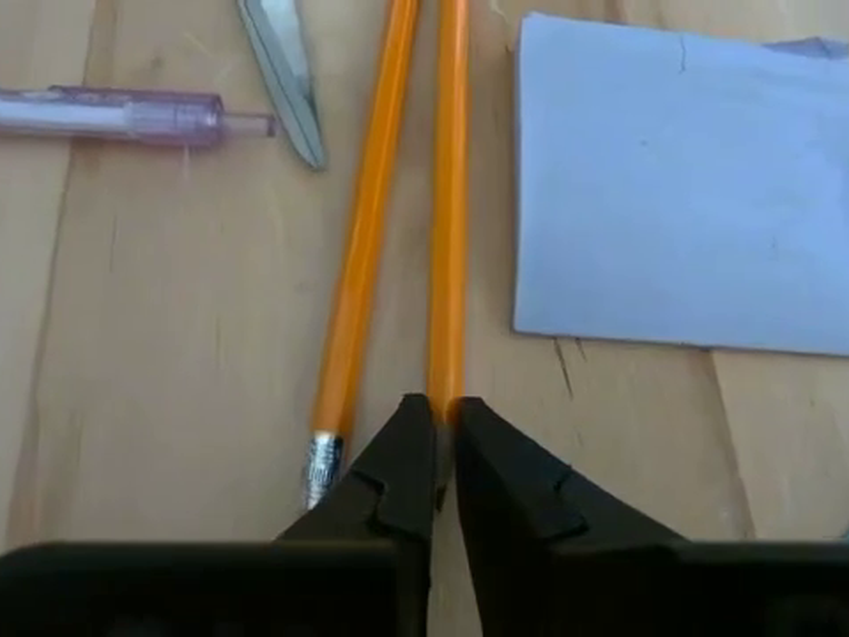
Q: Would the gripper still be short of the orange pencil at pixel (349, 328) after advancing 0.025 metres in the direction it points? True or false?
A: false
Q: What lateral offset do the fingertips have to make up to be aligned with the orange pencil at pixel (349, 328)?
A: left by 19 millimetres
